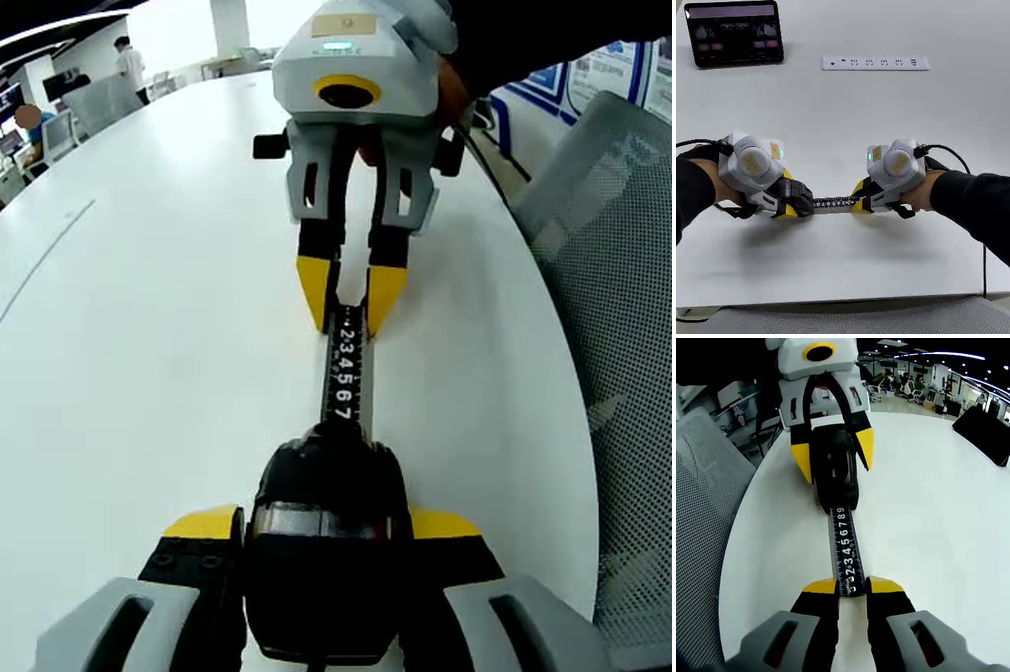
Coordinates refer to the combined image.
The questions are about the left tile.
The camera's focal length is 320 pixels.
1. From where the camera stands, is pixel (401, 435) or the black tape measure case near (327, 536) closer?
the black tape measure case near (327, 536)
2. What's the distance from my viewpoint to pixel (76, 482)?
roughly 14.8 centimeters
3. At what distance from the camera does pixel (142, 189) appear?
roughly 38.0 centimeters
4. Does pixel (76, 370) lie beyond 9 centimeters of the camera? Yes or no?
yes
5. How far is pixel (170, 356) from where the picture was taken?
roughly 20.5 centimeters
